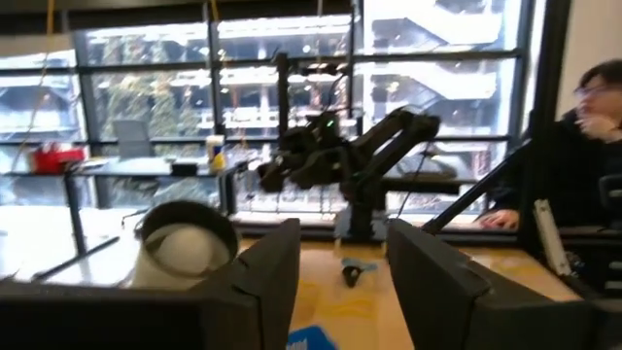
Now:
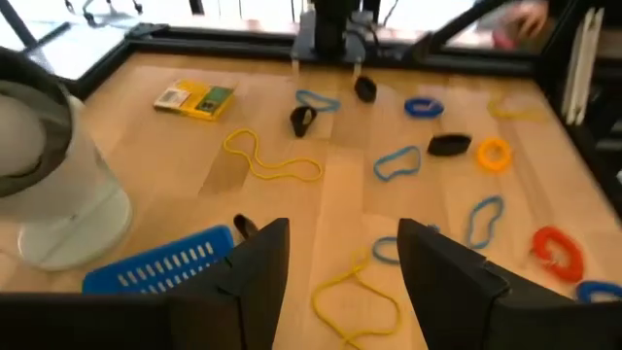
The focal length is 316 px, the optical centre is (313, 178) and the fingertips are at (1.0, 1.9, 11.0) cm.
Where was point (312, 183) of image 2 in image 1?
[368, 316]
